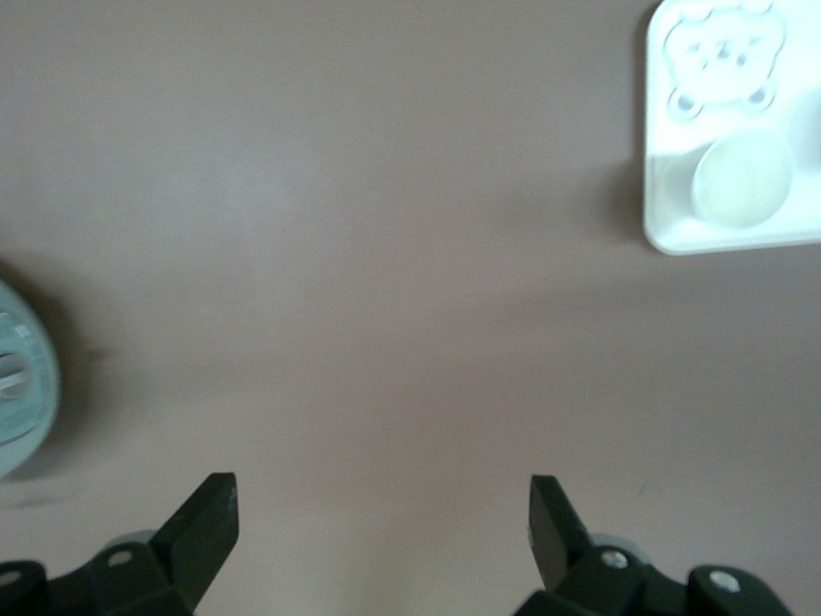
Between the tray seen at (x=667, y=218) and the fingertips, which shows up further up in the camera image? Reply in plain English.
The tray seen at (x=667, y=218) is further up in the camera image.
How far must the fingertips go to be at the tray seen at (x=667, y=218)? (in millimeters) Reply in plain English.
The tray seen at (x=667, y=218) is located 413 mm from the end effector's fingertips.
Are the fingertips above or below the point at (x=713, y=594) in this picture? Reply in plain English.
The fingertips appear above the point at (x=713, y=594) in the picture.
